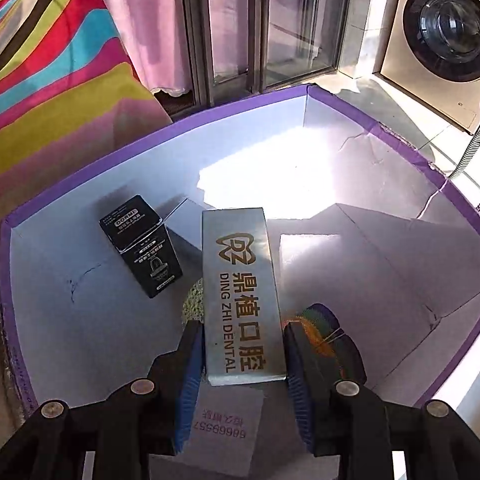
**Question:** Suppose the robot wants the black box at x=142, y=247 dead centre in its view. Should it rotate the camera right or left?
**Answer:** Left.

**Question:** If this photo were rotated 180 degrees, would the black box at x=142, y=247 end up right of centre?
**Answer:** Yes.

